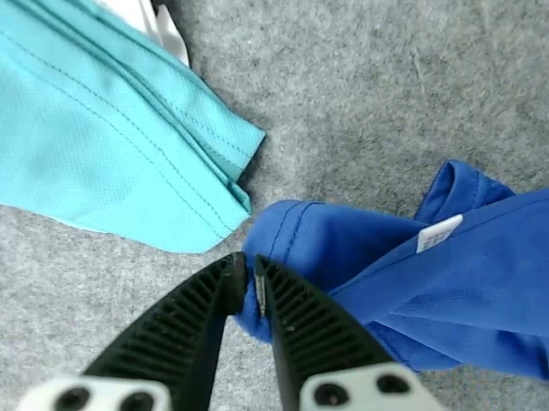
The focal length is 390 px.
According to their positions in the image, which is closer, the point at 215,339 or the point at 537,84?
the point at 215,339

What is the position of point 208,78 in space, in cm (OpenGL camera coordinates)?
(-2.4, 5.2, -16.6)

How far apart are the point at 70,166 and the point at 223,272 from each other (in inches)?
3.17

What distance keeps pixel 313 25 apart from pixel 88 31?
85 millimetres

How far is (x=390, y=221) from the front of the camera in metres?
0.147

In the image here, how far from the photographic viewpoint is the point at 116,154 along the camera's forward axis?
0.511 ft

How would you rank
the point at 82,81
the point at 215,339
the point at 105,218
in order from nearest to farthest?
the point at 215,339, the point at 82,81, the point at 105,218

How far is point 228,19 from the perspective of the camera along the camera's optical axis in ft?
0.519

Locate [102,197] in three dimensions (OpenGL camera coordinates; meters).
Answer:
(-0.068, 0.001, -0.165)

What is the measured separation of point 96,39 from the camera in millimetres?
137

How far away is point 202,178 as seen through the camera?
6.38 inches

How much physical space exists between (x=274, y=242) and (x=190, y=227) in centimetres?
4.7

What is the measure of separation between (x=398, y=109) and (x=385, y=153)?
2.0cm

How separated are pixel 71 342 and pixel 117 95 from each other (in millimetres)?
145

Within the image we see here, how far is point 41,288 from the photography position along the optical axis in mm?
203

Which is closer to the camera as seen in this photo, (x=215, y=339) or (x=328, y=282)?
(x=215, y=339)

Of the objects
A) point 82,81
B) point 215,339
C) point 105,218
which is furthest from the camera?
point 105,218

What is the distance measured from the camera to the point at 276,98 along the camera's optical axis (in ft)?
0.552

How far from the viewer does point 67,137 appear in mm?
148

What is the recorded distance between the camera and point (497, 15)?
157 millimetres

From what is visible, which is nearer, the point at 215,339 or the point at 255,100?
the point at 215,339

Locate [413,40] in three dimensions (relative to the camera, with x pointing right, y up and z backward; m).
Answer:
(0.061, 0.066, -0.161)

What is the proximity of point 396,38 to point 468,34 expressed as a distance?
0.029m
